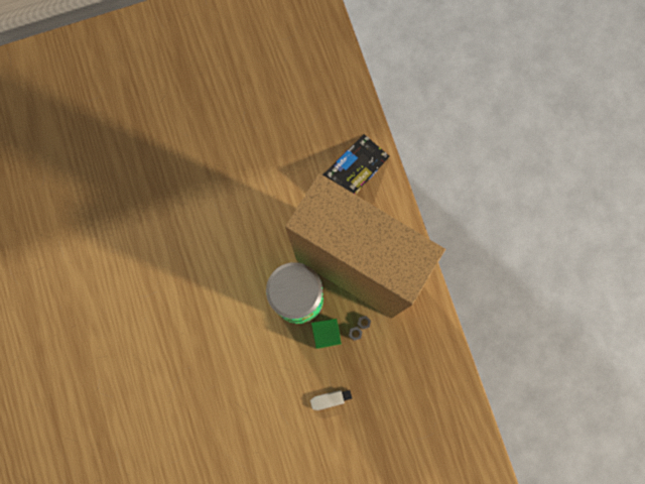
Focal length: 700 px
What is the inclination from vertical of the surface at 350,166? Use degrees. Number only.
76

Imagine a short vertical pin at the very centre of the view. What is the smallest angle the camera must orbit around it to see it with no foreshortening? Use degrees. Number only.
80

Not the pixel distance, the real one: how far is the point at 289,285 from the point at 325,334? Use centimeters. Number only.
11.1

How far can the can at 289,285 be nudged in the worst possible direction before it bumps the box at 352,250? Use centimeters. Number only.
1.0

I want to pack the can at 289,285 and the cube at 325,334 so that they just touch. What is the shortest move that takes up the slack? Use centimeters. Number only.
0.5

